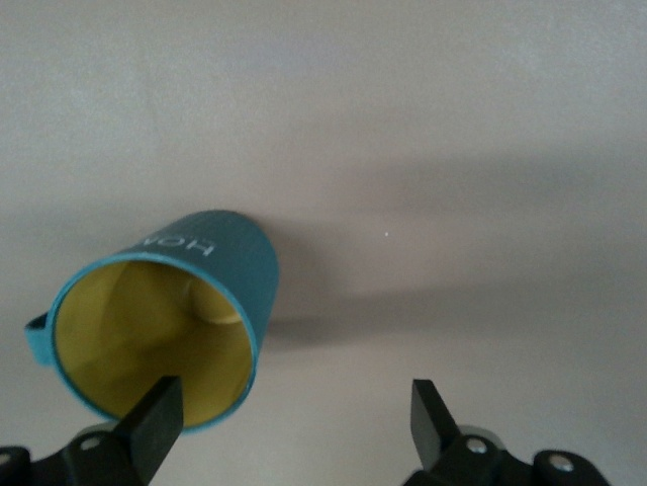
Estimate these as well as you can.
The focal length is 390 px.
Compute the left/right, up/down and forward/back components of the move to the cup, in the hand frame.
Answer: 8.3 centimetres to the left, 1.2 centimetres up and 8.5 centimetres forward to get there.
